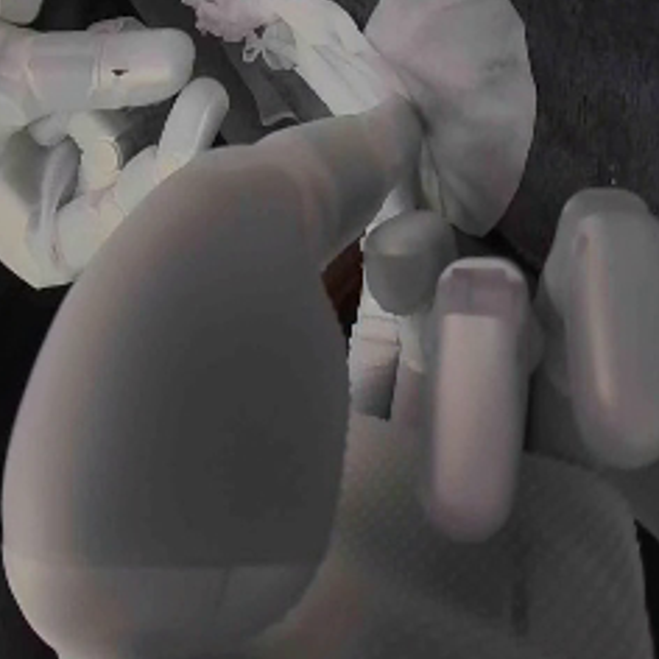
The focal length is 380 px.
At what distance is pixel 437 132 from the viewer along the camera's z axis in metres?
0.104

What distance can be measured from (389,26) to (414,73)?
0.041ft

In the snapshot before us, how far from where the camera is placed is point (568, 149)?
2.75 inches

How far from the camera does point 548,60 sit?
0.191 feet

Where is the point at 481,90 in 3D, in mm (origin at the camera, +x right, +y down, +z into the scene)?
(37, -44, 78)

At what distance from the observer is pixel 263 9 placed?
0.427 feet

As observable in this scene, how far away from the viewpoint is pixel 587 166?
6.8 cm

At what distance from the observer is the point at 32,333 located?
3.218ft

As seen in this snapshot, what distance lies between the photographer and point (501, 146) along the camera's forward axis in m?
0.086

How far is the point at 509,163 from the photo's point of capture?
0.288 ft

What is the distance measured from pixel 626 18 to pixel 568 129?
0.027m

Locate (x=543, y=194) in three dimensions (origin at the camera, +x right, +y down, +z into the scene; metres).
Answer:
(0.055, -0.026, 0.086)

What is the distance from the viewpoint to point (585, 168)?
6.9 centimetres

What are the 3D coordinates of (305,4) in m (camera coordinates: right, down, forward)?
(-0.008, -0.088, 0.108)

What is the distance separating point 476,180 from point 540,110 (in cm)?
3.5
